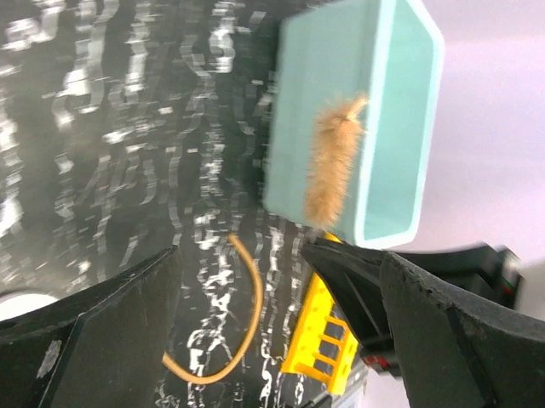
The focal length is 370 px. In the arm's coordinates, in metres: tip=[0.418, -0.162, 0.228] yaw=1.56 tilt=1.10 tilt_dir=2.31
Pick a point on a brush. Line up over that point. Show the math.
Brush: at (339, 127)
Where the gripper would land: (45, 194)
Gap right in the picture ≈ 0.052 m
Gap up in the picture ≈ 0.049 m
Picture right, in the arm's axes = (cos(yaw), sin(yaw)) = (cos(1.56), sin(1.56)) = (0.011, 1.000)
Picture up, in the arm's axes = (-sin(yaw), cos(yaw)) = (-1.000, 0.011)
Move = gap right × picture right + gap up × picture up = 0.052 × (0.011, 1.000) + 0.049 × (-1.000, 0.011) = (-0.048, 0.053) m
Goal = tip + move = (0.418, -0.162) + (-0.048, 0.053) = (0.370, -0.109) m
Distance to move = √((-0.048)² + 0.053²) = 0.072 m
Lined up before moving (within 0.02 m)? 0.072 ≥ 0.02, so no
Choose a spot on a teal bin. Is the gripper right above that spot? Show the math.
Teal bin: at (361, 46)
Where the gripper would land: (45, 194)
Gap right in the picture ≈ 0.257 m
Gap up in the picture ≈ 0.128 m
Picture right, in the arm's axes = (cos(yaw), sin(yaw)) = (cos(1.56), sin(1.56)) = (0.011, 1.000)
Picture up, in the arm's axes = (-sin(yaw), cos(yaw)) = (-1.000, 0.011)
Move = gap right × picture right + gap up × picture up = 0.257 × (0.011, 1.000) + 0.128 × (-1.000, 0.011) = (-0.125, 0.258) m
Goal = tip + move = (0.418, -0.162) + (-0.125, 0.258) = (0.293, 0.096) m
Distance to move = √((-0.125)² + 0.258²) = 0.287 m
Lined up (within 0.02 m)? 0.287 ≥ 0.02, so no
